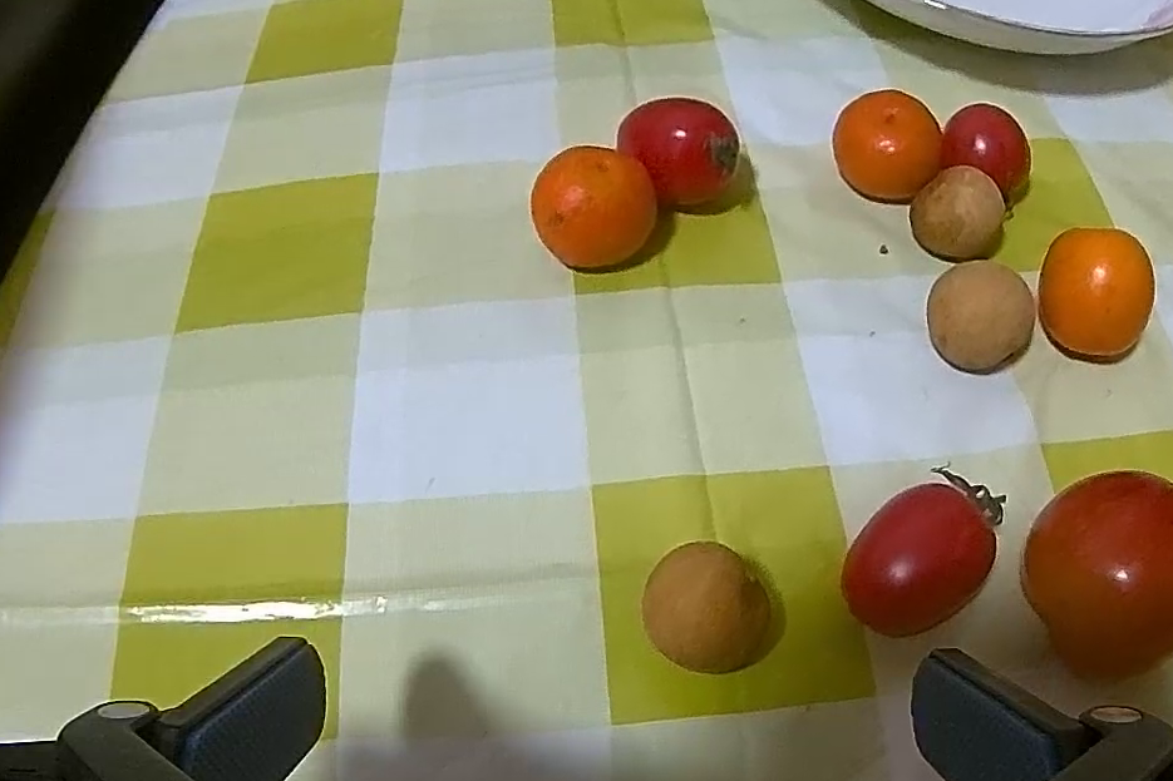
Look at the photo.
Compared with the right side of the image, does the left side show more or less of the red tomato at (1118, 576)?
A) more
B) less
B)
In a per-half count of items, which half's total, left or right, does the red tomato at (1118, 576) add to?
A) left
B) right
B)
